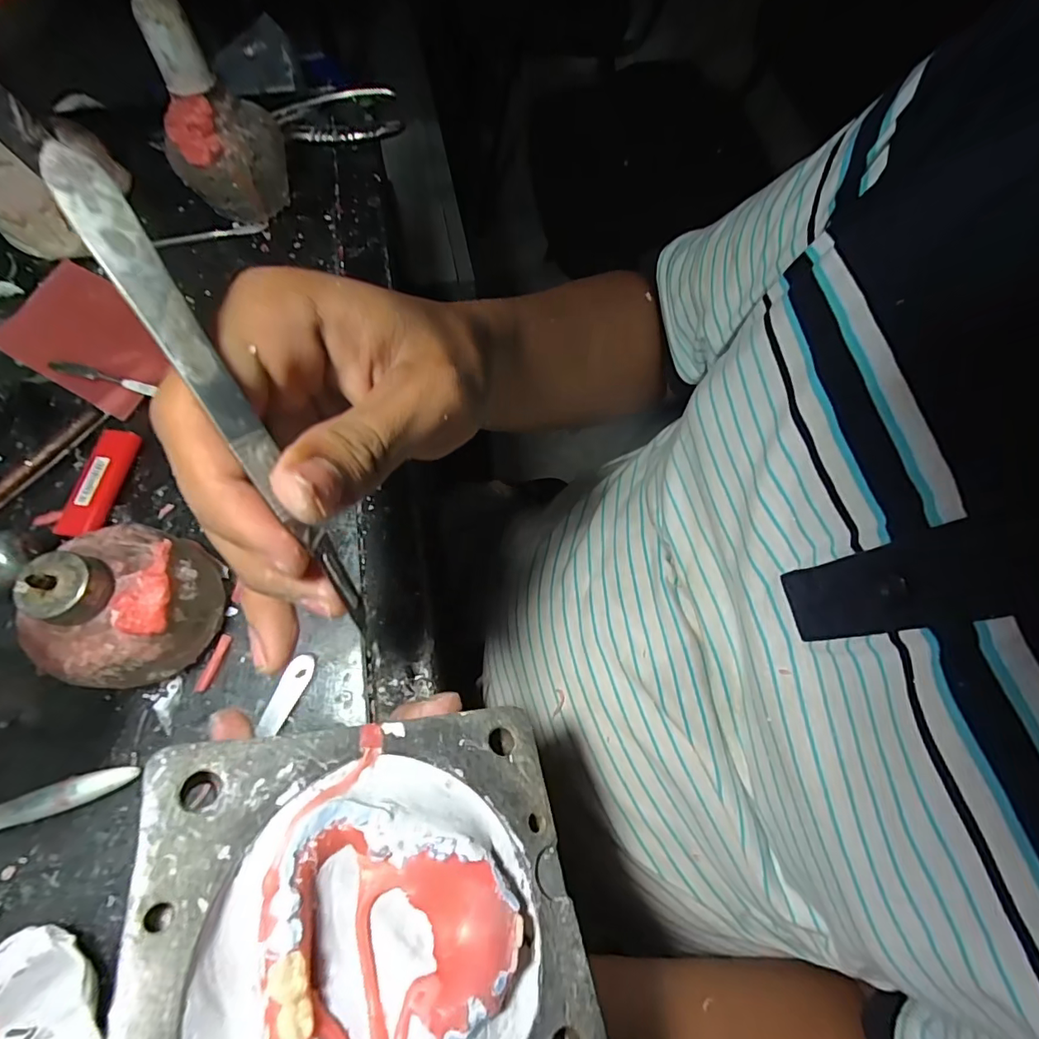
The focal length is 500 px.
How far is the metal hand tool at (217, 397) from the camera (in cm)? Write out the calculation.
Edges: (47, 139), (362, 614)
Actual size parallel to the image plane ≈ 14.7 cm
Size in the image = √((362 − 47)² + (614 − 139)²) = 570 px
Distance from the camera = focal length × actual size / size in the image = 500 × 14.7 / 570 = 12.9 cm
